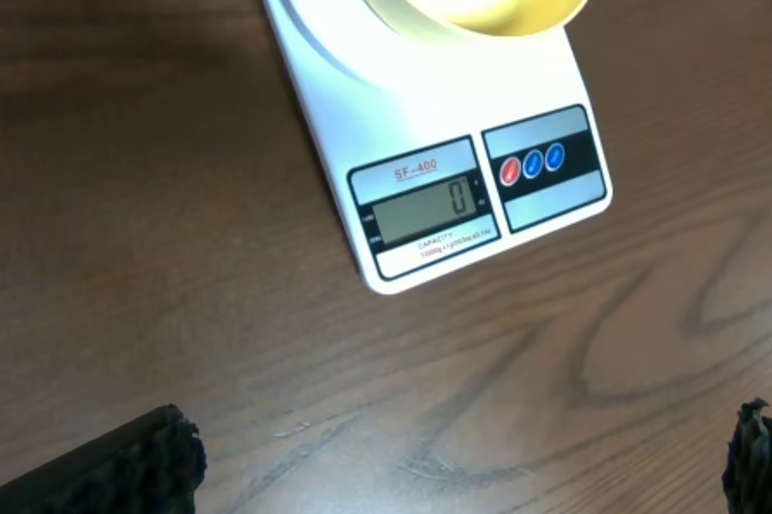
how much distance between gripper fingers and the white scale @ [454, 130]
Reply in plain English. I'd put it at 20.9 cm.
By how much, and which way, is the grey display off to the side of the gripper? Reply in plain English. From here, 1.5 cm to the left.
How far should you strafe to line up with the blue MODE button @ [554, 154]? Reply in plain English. About 4.7 cm to the right, I think.
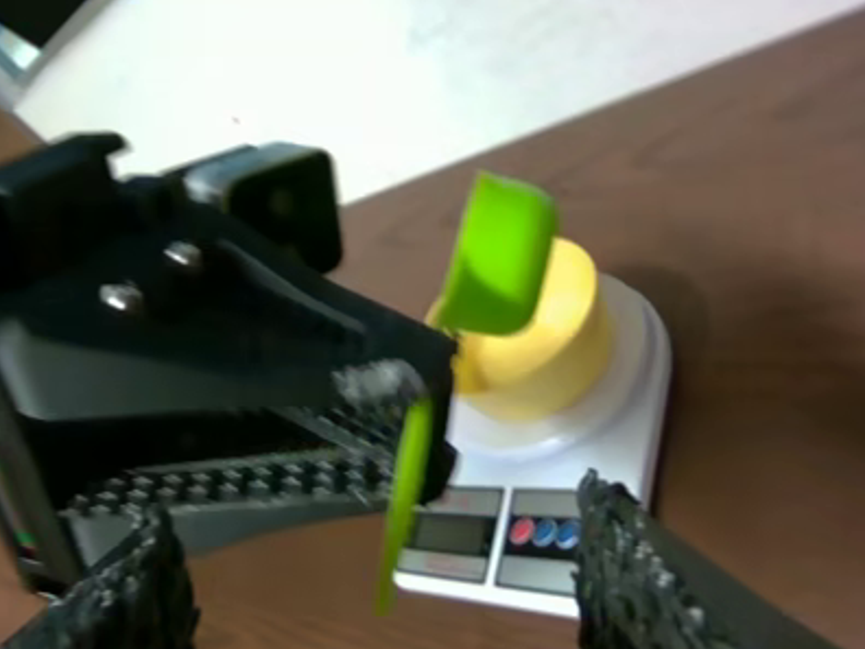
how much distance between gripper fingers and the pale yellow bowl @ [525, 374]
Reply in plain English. I'd put it at 29.5 cm.
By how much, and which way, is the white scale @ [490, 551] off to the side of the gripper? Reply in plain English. From here, 7.4 cm to the right.
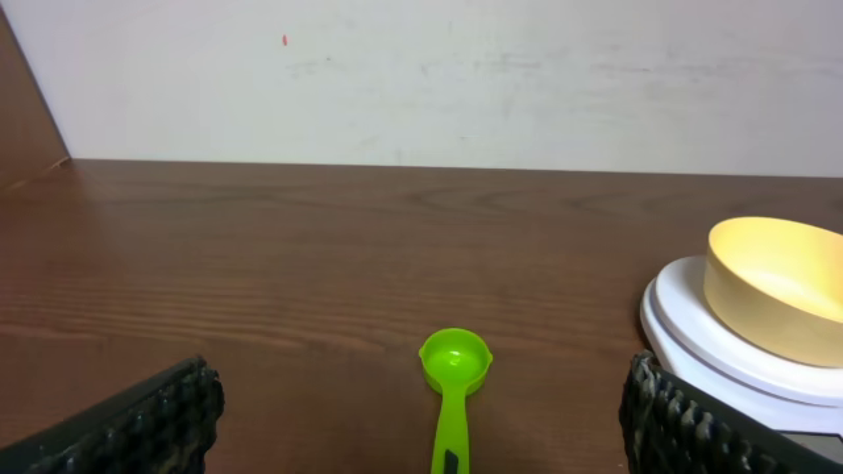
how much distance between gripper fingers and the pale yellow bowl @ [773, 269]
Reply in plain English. I'd put it at 34.4 cm.
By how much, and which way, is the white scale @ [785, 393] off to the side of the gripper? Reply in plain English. From here, 21.8 cm to the right.
